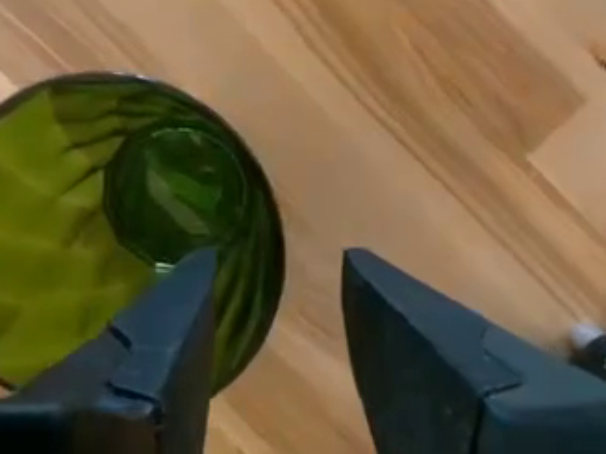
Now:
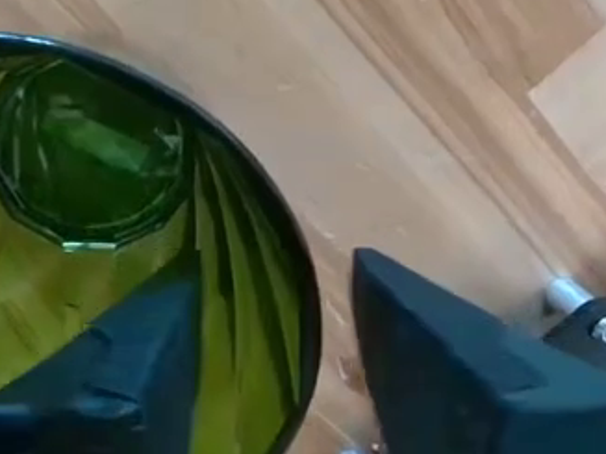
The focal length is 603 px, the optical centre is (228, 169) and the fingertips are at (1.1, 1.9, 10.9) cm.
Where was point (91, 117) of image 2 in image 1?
[182, 168]
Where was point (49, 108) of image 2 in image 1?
[153, 161]
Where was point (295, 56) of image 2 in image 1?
[331, 129]
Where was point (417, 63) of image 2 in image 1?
[428, 133]
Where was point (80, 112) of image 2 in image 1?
[175, 163]
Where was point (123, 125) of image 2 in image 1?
[204, 173]
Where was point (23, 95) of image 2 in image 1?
[136, 153]
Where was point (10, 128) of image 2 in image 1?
[125, 177]
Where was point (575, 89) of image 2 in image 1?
[570, 155]
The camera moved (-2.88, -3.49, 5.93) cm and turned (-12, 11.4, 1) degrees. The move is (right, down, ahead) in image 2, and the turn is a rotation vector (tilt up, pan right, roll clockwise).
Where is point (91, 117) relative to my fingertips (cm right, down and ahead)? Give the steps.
Same point in image 1: (182, 168)
Lens distortion: small
Without the rotation = (182, 168) rotated by (12, -11.4, -1) degrees = (54, 39)
Shift in y = 39 - 117 = -78 px
Pixels from centre = 39 - 169 = -130 px
Depth = (focal length * move down - pixels from centre * move ahead) / shift = (603 * (-3.49) - (-130) * 5.93) / (-78) = (-2104.47 - (-770.9)) / (-78) = -1333.57 / (-78) = 17.1 cm
Right of the camera = (x - centre x) * depth / focal length = (91 - 228) * 17.1 / 603 = -3.9 cm
Down from the camera = (y - centre y) * depth / focal length = (117 - 169) * 17.1 / 603 = -1.5 cm
From the fingertips = (right, down, depth) - fingertips = (-3.9, -1.5, 17.1) - (1.1, 1.9, 10.9) = (-5.0, -3.4, 6.2) cm
Between the fingers? no
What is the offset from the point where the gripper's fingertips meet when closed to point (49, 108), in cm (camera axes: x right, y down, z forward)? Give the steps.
Same point in image 1: (153, 161)
Lens distortion: small
Without the rotation = (153, 161) rotated by (12, -11.4, -1) degrees = (21, 31)
Shift in y = 31 - 108 = -77 px
Pixels from centre = 31 - 169 = -138 px
Depth = (focal length * move down - pixels from centre * move ahead) / shift = (603 * (-3.49) - (-138) * 5.93) / (-77) = (-2104.47 - (-818.34)) / (-77) = -1286.13 / (-77) = 16.7 cm
Right of the camera = (x - centre x) * depth / focal length = (49 - 228) * 16.7 / 603 = -5.0 cm
Down from the camera = (y - centre y) * depth / focal length = (108 - 169) * 16.7 / 603 = -1.7 cm
From the fingertips = (right, down, depth) - fingertips = (-5.0, -1.7, 16.7) - (1.1, 1.9, 10.9) = (-6.1, -3.6, 5.8) cm
Between the fingers? no
